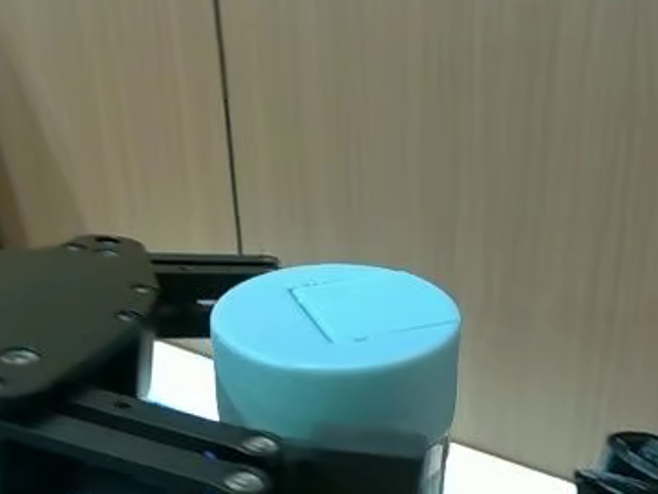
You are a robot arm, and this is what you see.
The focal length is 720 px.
I'd like the distance from the camera to the surface at x=4, y=41. Use centimetres. Answer in JSON.
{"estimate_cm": 75.0}
Would you say the surface at x=368, y=421 or the surface at x=644, y=399 is farther from the camera? Answer in JSON.
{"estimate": "surface at x=644, y=399"}
Distance of the surface at x=251, y=421 relative to the surface at x=644, y=399 (centimetres)? Answer in JSON.
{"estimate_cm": 43.1}
From where this photo was taken, how far away is the surface at x=607, y=46 (centimetres)? Answer in JSON.
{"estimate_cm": 42.8}
How far apart are the surface at x=547, y=17 and the surface at x=368, y=421 in real space, point to point (centimetres)? Answer in JSON.
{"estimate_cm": 39.0}
